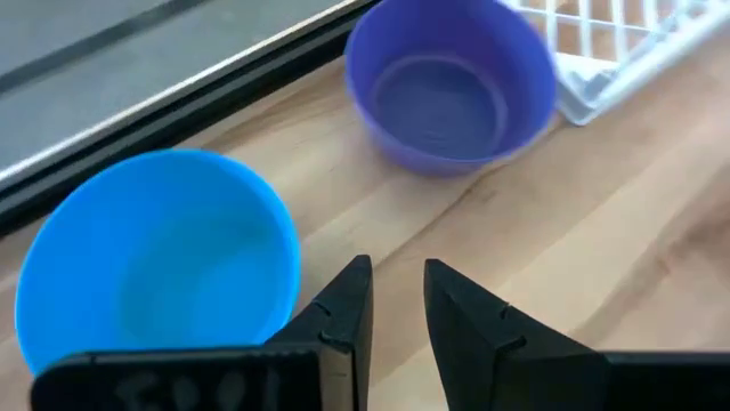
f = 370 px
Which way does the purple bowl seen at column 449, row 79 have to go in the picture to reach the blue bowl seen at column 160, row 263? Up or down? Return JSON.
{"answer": "down"}
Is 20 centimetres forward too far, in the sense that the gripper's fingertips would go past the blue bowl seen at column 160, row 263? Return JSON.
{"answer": true}
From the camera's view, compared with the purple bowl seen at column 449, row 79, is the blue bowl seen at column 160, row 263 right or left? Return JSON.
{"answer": "left"}
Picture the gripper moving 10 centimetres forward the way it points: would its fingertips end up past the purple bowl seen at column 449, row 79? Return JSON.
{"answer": false}
